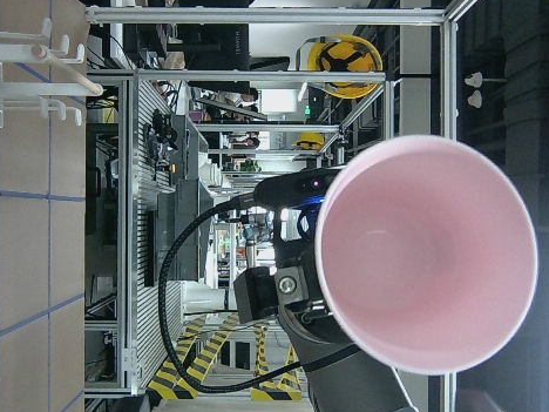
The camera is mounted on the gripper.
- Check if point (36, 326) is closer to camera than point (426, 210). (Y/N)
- N
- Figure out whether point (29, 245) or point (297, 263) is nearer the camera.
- Point (297, 263)
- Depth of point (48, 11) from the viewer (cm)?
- 111 cm
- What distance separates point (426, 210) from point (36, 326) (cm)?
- 97 cm
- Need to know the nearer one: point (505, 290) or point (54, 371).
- Point (505, 290)
